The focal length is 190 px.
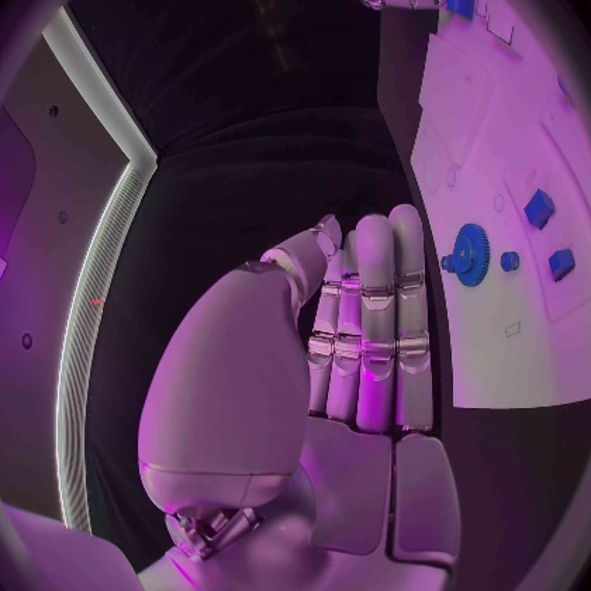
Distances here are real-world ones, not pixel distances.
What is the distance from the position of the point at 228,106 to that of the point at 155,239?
2.975ft

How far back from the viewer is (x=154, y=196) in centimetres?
109.0

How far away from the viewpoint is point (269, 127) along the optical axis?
98.5 centimetres

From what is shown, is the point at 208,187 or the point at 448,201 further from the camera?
the point at 208,187

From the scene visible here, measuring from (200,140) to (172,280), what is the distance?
100.9cm

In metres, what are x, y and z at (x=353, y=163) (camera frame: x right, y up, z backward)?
(0.261, 0.469, -0.754)

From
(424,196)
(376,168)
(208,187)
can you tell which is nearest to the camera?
(424,196)

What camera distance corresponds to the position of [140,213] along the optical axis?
1077 mm

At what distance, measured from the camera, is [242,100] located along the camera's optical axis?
1.032m

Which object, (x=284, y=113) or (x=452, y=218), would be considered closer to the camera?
(x=452, y=218)

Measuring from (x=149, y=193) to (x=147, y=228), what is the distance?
360 millimetres

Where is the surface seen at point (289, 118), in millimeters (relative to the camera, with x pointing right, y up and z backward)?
(-32, 857, -972)

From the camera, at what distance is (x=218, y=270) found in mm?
711

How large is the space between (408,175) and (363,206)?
32.1 cm

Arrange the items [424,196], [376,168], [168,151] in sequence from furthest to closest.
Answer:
1. [168,151]
2. [376,168]
3. [424,196]

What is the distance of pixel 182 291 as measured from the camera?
73.2 cm

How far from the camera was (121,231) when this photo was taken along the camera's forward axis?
101.7cm

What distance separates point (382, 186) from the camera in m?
0.689

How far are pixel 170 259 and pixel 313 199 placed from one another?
0.707m

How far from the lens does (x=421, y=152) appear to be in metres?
0.279

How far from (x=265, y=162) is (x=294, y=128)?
0.875 ft

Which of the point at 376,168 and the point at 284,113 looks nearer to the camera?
the point at 376,168

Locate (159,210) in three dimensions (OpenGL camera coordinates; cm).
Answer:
(-86.9, 44.8, -99.7)
